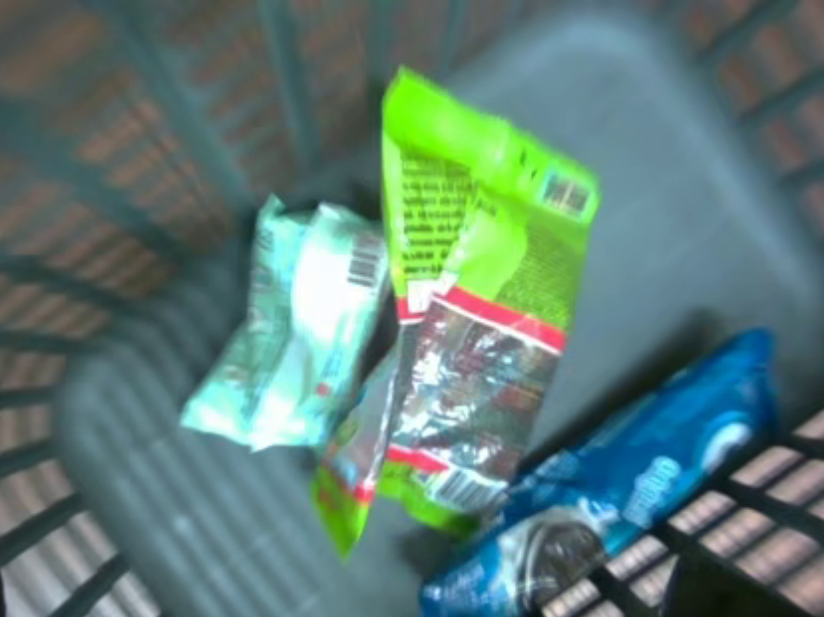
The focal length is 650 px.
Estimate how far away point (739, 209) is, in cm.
31.4
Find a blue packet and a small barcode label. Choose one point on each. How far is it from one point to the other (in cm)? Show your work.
Blue packet: pixel (610, 486), depth ≈ 28.2 cm
Small barcode label: pixel (367, 251), depth ≈ 28.4 cm
Offset across the image ≈ 14.8 cm
Depth offset = 28.4 - 28.2 = 0.2 cm
Total distance = sqrt(offset across the image^2 + depth offset^2) = sqrt(14.8^2 + 0.2^2) = 14.8 cm
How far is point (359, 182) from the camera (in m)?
0.32
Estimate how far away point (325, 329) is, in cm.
28.7
